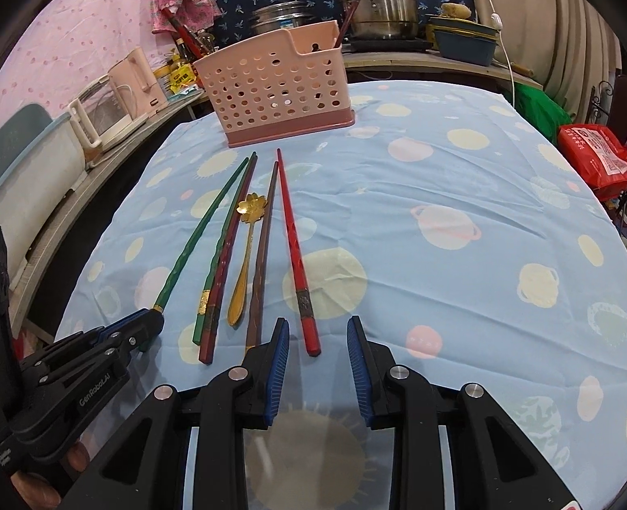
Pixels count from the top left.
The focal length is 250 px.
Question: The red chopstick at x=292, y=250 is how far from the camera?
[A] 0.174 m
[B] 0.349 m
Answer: [A]

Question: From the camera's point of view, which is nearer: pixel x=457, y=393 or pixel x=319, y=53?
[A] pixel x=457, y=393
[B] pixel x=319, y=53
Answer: [A]

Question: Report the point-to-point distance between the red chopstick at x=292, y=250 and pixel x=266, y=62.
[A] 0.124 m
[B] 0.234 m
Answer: [B]

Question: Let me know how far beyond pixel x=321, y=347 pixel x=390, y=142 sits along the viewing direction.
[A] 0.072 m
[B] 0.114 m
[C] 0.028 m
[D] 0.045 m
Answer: [B]

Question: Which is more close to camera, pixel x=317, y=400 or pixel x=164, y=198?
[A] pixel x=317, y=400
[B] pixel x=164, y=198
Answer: [A]

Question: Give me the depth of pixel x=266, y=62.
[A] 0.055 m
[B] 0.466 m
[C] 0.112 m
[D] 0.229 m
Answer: [D]

